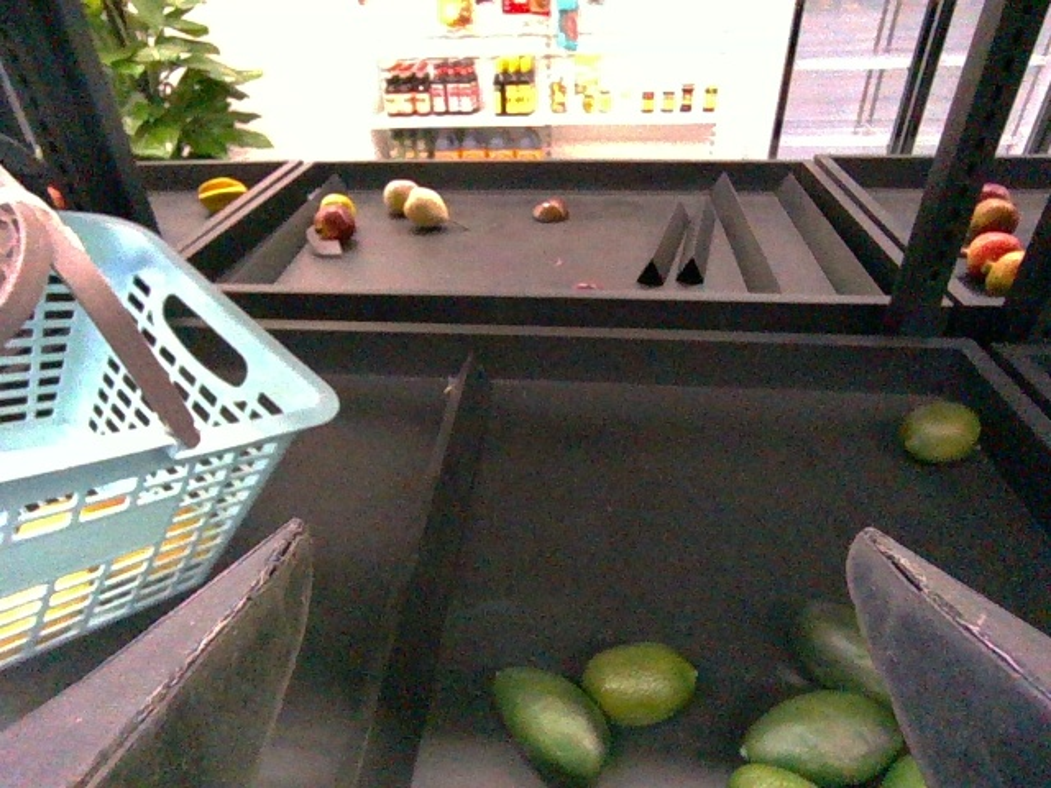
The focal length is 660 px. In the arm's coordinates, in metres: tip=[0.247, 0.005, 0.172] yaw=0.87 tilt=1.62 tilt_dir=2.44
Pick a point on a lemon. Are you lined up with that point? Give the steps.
Lemon: pixel (641, 682)
Where the gripper would land if it went straight down: below the image
Offset right in the image ≈ 0.064 m
Offset up in the image ≈ 0.248 m
Image right, in the arm's axes = (cos(yaw), sin(yaw)) = (cos(0.87), sin(0.87)) = (0.645, 0.764)
Image up, in the arm's axes = (-sin(yaw), cos(yaw)) = (-0.764, 0.645)
Move = offset right × image right + offset up × image up = 0.064 × (0.645, 0.764) + 0.248 × (-0.764, 0.645) = (-0.148, 0.209) m
Target = tip + move = (0.247, 0.005) + (-0.148, 0.209) = (0.099, 0.214) m
Distance to move = √((-0.148)² + 0.209²) = 0.256 m
Lined up (within 0.02 m)? 0.256 ≥ 0.02, so no
